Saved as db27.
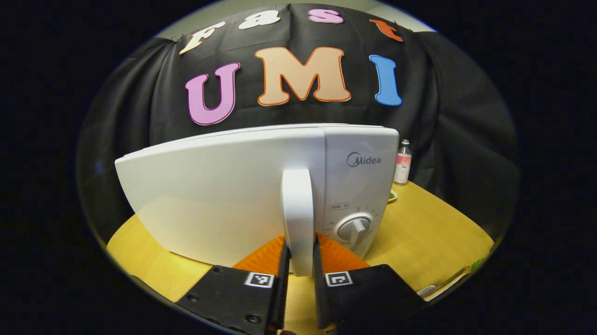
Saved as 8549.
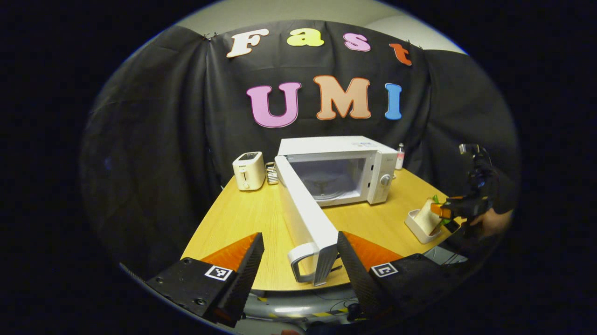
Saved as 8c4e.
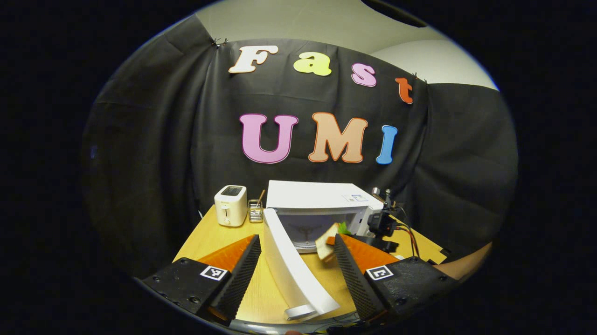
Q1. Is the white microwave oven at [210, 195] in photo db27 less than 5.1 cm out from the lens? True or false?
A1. False

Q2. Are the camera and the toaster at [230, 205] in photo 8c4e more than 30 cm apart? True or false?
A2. True

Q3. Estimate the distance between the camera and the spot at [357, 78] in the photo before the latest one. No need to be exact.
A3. Approximately 65 cm.

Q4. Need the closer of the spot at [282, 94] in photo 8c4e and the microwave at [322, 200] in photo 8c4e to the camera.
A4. It looks like the microwave at [322, 200] in photo 8c4e is nearer.

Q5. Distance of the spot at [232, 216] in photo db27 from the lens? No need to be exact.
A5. About 12 cm.

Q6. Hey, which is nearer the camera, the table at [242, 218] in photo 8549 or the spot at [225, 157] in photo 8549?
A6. The table at [242, 218] in photo 8549, it seems.

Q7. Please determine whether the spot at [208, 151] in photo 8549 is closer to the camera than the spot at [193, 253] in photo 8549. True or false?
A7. False

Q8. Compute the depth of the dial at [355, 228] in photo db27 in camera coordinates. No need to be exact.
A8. Approximately 12 cm.

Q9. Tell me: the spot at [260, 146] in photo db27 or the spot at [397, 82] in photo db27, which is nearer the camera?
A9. Looks like the spot at [260, 146] in photo db27.

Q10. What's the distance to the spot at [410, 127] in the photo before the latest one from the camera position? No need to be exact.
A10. I'd say 78 cm.

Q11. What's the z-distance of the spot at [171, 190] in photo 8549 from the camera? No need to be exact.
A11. It's about 49 cm away.

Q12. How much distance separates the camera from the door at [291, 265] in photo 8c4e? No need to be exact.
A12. 19 cm.

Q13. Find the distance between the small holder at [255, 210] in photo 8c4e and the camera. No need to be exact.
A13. Roughly 64 cm.

